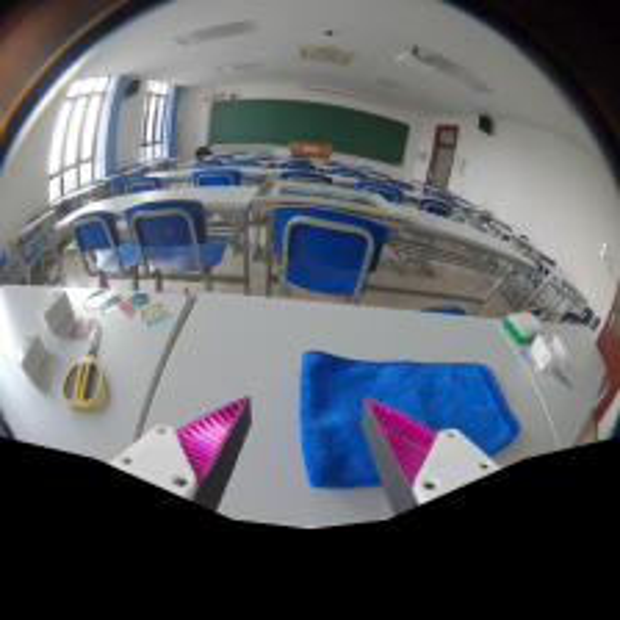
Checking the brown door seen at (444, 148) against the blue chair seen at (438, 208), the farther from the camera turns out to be the brown door.
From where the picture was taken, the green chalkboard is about 512.3 centimeters away.
